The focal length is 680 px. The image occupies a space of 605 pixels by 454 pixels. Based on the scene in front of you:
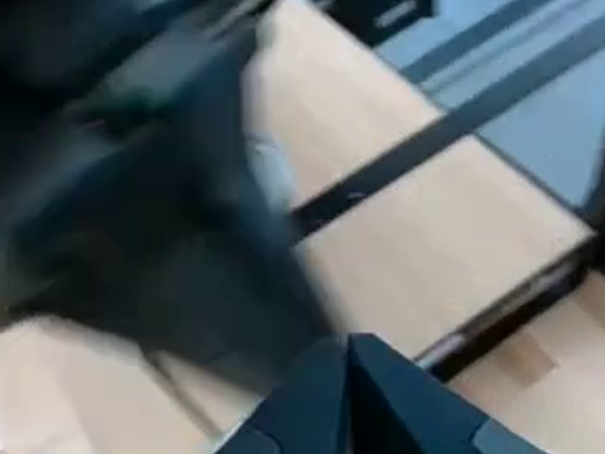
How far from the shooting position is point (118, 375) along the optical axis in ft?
1.25

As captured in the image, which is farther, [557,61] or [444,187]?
[444,187]

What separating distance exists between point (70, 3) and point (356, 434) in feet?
0.28

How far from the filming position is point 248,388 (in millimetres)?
145

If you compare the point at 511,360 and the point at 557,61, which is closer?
the point at 557,61

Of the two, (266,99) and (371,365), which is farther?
(266,99)

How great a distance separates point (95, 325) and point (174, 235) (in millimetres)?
29

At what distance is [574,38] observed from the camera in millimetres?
220

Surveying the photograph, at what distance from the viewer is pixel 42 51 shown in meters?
0.11

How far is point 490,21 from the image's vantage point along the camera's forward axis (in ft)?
5.51

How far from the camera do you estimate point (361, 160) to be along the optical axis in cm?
38.2

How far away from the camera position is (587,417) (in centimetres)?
32.5

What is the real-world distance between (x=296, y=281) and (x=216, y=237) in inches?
0.74

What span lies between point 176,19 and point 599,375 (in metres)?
0.29

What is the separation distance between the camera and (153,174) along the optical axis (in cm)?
12.0

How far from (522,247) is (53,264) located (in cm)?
25.9

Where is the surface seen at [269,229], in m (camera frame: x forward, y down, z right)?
(0.134, 0.000, -0.007)

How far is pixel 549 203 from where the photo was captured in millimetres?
345

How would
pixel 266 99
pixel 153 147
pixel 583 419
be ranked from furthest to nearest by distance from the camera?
1. pixel 266 99
2. pixel 583 419
3. pixel 153 147

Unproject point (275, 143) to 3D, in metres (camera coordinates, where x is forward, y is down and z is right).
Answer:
(0.403, -0.049, -0.017)

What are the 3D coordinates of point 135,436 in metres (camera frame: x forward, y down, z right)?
(0.359, 0.113, -0.091)

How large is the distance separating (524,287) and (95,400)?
0.781ft

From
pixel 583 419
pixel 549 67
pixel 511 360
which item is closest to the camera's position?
pixel 549 67
